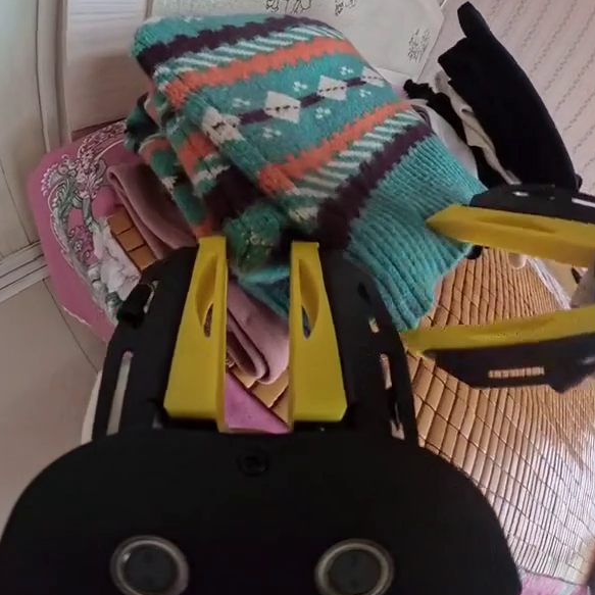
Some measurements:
At what distance from the camera does the point at x=518, y=145 appear? -> 288 millimetres, roughly.
At what distance from the camera does the point at x=71, y=163 appear? -> 279 millimetres, roughly.
At what distance from the camera does the point at x=129, y=7 appear? -> 198 millimetres, roughly.
At what distance from the camera does the point at x=502, y=129 appear? -> 291 millimetres, roughly.
At what distance from the camera does the point at x=178, y=404 appear? -> 66 millimetres, roughly.
At what distance from the camera does the point at x=320, y=366 appear? -> 78 millimetres, roughly.
Give the depth of the point at x=252, y=11 relative to the camera. -> 326 millimetres, roughly.
What's the straight distance from the point at x=71, y=163 over to the point at x=178, y=404? -> My estimate is 397 millimetres.
